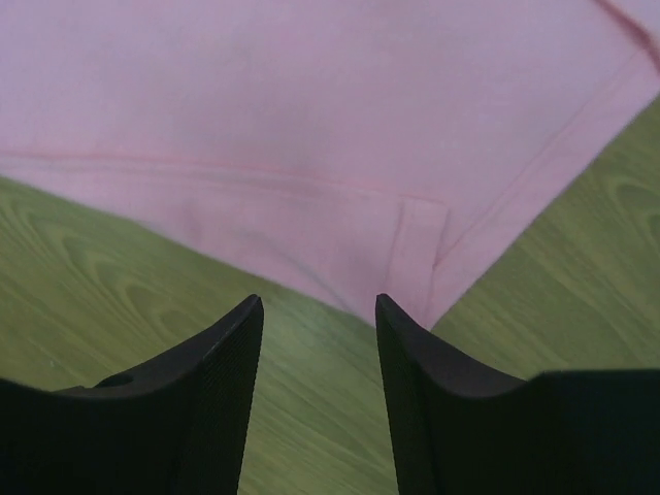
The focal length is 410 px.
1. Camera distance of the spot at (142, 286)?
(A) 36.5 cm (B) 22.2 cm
(B) 22.2 cm
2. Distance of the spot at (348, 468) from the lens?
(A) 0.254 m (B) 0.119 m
(A) 0.254 m
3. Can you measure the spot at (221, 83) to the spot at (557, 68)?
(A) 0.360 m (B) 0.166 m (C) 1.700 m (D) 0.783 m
(B) 0.166 m
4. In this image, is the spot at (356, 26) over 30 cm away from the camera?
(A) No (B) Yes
(A) No
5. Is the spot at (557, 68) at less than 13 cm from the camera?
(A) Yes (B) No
(B) No
